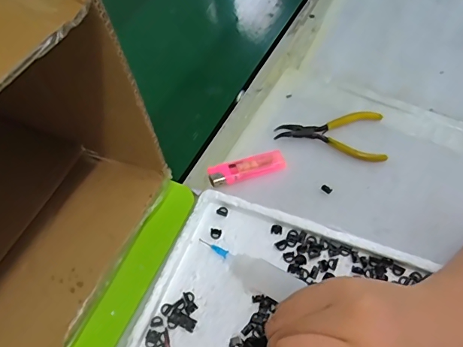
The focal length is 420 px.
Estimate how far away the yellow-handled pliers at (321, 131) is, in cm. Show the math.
Opposite edges: (274, 138), (388, 157)
True size parallel to the image plane ≈ 12.5 cm
Size in the image = √((388 - 274)² + (157 - 138)²) = 116 px
Distance = focal length × true size / size in the image = 420 × 12.5 / 116 = 45.3 cm
